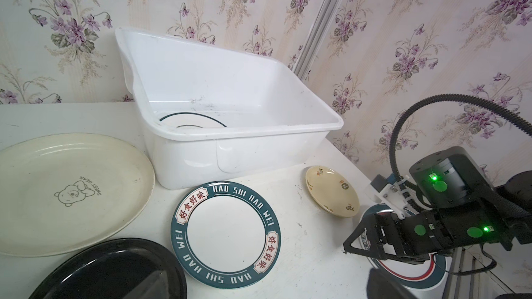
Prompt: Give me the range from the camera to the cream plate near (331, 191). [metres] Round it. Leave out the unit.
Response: 0.53

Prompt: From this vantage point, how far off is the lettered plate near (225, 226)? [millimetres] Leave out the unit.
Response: 353

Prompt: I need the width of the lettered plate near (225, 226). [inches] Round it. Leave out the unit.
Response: 7

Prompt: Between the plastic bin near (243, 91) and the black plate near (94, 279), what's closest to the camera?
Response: black plate

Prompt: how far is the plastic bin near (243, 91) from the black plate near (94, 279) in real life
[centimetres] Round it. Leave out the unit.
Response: 53

